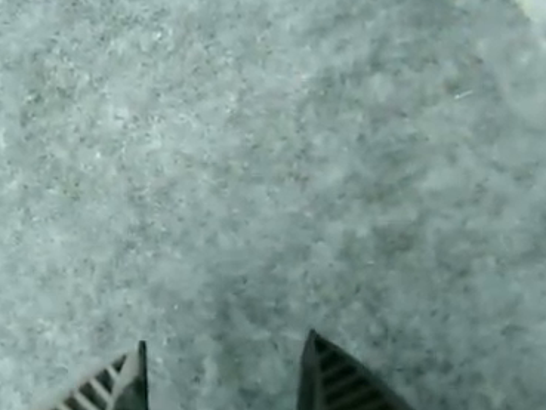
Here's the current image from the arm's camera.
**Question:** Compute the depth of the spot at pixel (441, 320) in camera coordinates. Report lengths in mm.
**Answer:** approximately 142 mm

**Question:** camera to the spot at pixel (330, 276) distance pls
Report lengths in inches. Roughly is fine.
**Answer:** approximately 6 in

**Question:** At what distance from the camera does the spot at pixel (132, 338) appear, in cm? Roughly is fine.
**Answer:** approximately 15 cm

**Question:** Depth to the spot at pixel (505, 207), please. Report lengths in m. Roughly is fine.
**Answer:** approximately 0.15 m

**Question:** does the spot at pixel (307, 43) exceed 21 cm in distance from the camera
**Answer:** no

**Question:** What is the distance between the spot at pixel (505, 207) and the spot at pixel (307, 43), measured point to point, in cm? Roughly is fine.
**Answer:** approximately 6 cm

